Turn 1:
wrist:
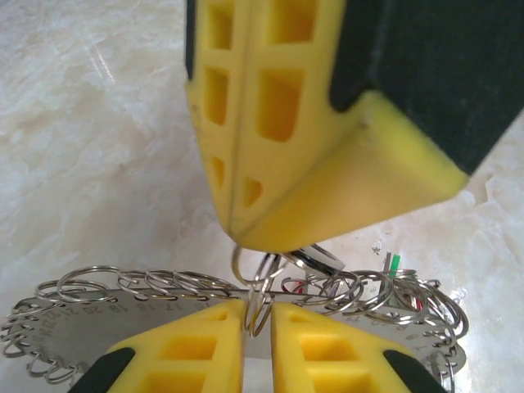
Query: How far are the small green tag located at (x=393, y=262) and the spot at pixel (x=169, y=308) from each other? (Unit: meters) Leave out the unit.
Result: 0.159
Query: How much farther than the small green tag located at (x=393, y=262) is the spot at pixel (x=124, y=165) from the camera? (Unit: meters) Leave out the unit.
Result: 0.071
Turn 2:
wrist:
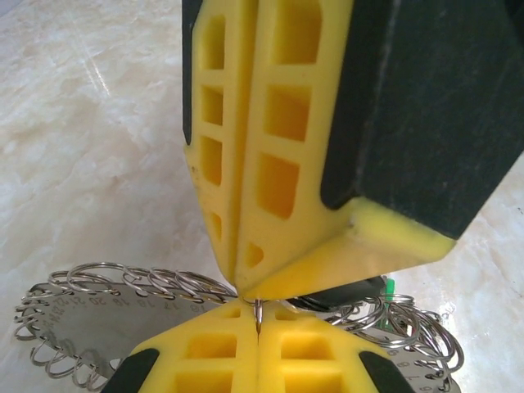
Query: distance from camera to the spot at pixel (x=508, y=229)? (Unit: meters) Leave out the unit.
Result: 0.233
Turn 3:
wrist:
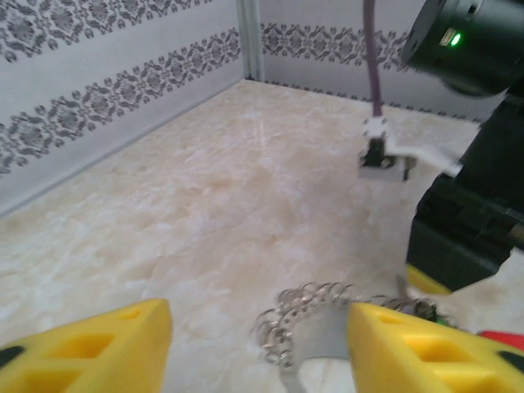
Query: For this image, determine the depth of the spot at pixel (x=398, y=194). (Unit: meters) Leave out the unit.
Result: 0.407
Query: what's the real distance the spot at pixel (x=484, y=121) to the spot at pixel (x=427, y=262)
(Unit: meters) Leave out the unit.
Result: 0.494
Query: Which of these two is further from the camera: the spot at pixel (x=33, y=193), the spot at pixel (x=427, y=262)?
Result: spot at pixel (x=33, y=193)
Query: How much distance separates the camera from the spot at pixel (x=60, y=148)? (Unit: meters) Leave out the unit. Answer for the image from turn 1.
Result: 0.303
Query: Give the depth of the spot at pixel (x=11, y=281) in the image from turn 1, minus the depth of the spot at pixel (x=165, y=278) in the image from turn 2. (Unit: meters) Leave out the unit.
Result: 0.120
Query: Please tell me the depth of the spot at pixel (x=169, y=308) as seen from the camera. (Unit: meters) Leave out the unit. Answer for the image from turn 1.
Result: 0.110
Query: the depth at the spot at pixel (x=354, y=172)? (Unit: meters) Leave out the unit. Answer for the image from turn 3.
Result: 0.449
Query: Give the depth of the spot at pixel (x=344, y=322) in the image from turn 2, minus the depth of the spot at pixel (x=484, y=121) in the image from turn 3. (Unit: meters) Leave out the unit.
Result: -0.482
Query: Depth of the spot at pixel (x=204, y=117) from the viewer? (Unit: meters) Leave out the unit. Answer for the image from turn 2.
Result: 0.070
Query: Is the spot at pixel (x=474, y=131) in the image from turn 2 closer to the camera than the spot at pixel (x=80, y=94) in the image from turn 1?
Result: yes
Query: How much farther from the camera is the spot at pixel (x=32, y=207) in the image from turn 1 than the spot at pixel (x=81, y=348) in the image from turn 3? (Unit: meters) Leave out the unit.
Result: 0.192
